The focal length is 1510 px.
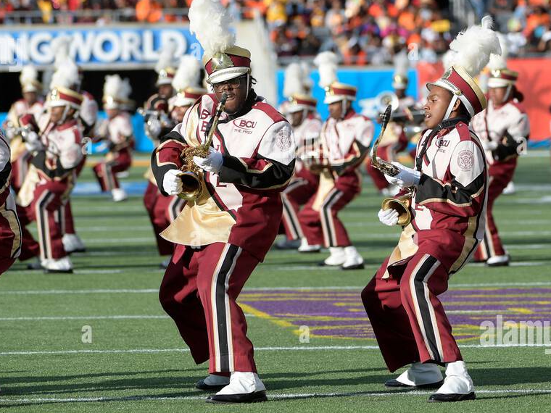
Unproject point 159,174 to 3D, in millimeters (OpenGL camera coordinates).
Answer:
(-575, 157, -7507)

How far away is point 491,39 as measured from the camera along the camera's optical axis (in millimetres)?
7755

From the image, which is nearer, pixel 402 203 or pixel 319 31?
pixel 402 203

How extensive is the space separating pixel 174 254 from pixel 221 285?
46cm

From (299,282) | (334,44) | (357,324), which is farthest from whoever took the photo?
(334,44)

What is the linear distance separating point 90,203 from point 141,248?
618 centimetres

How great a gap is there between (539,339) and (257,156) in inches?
117

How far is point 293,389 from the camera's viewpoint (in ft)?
25.9

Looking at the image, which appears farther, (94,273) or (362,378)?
(94,273)

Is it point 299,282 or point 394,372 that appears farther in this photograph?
point 299,282

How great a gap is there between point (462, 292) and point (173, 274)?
4.79m

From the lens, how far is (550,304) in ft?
37.1

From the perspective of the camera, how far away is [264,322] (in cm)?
1055

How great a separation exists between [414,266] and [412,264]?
0.03m

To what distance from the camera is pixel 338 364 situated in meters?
8.75

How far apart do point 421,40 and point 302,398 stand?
22066mm

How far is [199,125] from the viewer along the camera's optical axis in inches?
301

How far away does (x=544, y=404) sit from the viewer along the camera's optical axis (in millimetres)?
7415

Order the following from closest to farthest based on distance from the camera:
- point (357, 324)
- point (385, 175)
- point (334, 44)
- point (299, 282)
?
point (385, 175), point (357, 324), point (299, 282), point (334, 44)

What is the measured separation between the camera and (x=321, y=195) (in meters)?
14.2

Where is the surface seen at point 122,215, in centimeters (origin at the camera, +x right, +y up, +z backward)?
(-201, -12, -1992)

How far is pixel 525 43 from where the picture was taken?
97.1ft

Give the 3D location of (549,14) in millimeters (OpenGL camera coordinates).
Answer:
(5500, 3868, -30116)
